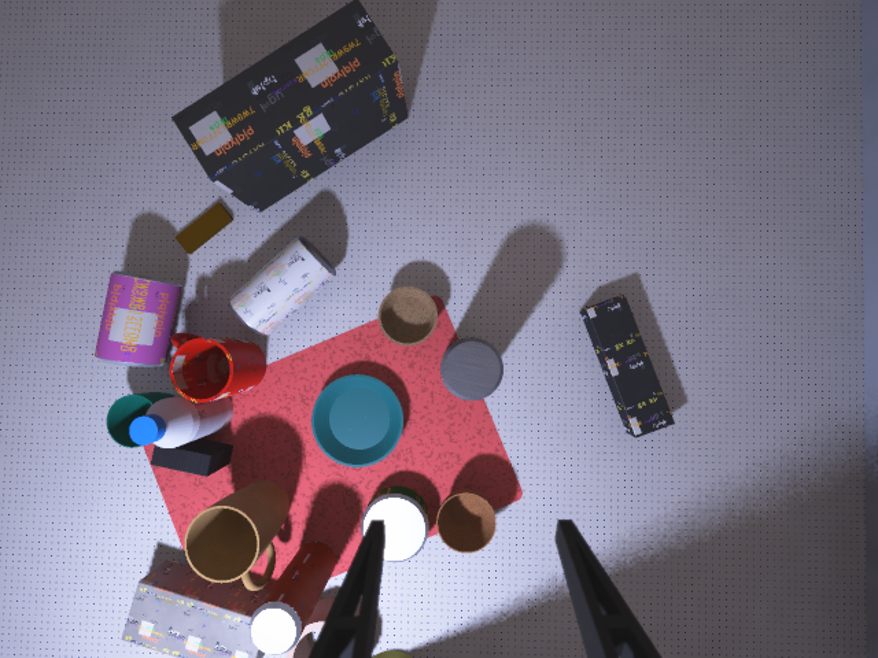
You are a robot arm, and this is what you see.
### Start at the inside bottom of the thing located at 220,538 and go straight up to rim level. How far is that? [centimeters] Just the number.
10

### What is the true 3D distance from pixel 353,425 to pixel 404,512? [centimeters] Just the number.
13

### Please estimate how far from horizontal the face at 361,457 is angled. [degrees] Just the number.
40

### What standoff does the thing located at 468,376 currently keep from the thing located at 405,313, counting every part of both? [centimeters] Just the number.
3

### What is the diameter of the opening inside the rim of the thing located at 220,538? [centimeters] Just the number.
8

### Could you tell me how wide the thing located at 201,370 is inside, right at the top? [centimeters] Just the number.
7

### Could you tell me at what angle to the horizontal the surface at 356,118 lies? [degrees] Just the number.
90

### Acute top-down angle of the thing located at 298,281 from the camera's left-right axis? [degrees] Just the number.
42

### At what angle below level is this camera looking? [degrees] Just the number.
88

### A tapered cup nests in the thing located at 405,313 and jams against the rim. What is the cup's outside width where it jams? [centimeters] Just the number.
7

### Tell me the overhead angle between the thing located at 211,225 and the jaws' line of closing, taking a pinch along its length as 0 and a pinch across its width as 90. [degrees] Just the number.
39

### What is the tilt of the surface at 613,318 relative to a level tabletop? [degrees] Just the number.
0

